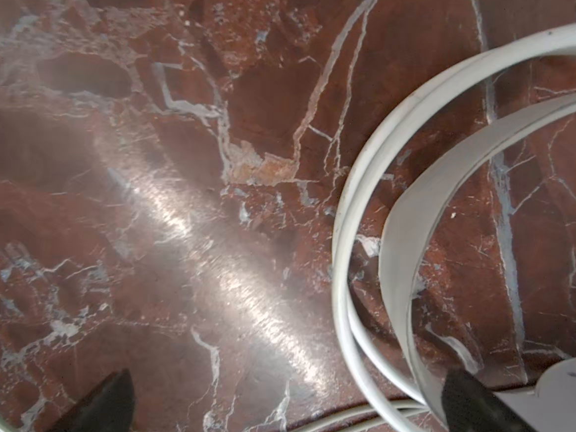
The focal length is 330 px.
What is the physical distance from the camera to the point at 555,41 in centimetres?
10.5

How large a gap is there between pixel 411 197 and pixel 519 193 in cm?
6.1

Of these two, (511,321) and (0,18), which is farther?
(511,321)

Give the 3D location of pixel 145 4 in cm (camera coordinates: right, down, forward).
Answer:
(-5.9, -8.1, 13.4)

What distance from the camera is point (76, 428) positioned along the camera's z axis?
0.079 metres

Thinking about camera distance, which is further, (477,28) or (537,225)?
(537,225)

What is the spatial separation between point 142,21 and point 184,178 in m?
0.064

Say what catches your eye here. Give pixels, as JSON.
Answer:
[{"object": "white headband", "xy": [400, 241]}]

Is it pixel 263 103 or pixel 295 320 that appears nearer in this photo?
pixel 263 103

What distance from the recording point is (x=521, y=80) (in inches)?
5.81

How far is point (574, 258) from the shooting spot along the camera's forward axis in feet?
0.584

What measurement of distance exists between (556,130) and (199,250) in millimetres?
180

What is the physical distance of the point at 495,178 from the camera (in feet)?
0.532

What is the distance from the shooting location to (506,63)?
0.110m

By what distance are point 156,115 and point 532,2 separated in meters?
0.168

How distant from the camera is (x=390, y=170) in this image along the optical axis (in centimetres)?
15.9

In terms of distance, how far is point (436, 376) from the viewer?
0.655 feet

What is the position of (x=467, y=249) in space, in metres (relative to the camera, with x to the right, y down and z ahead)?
(0.093, 0.016, 0.174)
